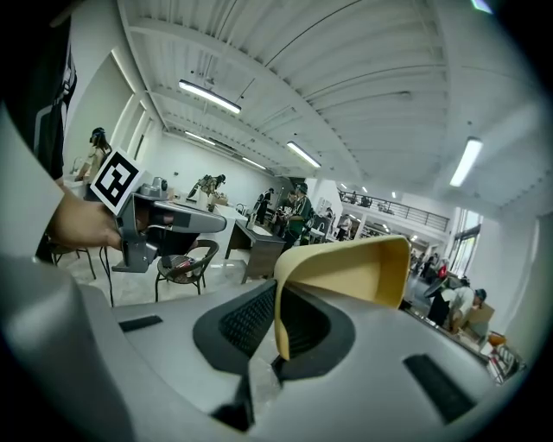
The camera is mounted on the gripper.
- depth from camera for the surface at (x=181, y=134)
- Approximately 4015 millimetres
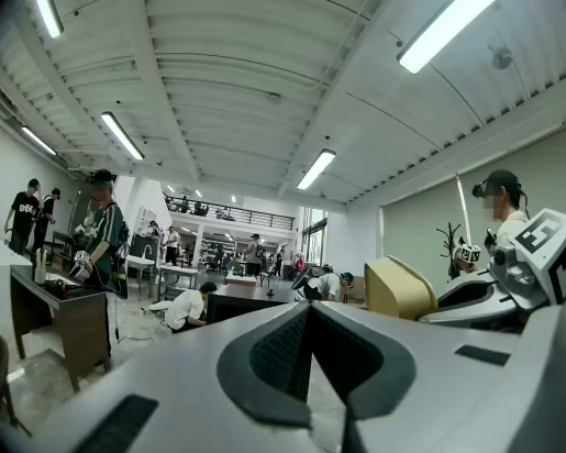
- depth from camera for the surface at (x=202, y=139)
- Approximately 2327 millimetres
